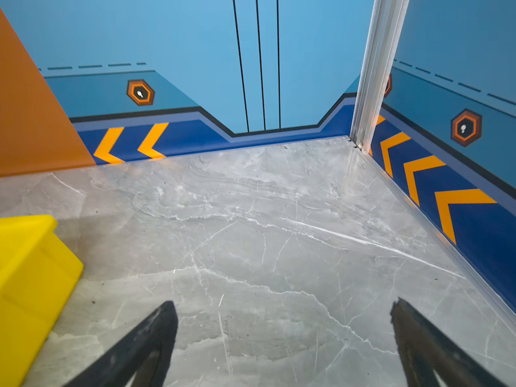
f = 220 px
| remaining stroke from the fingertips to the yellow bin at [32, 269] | 0.09 m. |
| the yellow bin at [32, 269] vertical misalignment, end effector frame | Down 0.06 m. |
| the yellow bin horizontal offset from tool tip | Left 0.23 m. |
